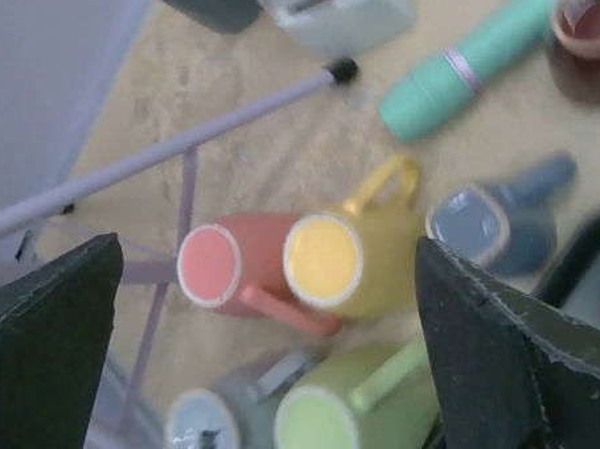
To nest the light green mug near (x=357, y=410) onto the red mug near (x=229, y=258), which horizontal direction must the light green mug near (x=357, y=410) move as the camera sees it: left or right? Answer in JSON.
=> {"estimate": "left"}
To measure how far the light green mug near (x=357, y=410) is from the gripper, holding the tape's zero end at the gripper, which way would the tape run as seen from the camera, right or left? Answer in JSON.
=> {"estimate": "right"}
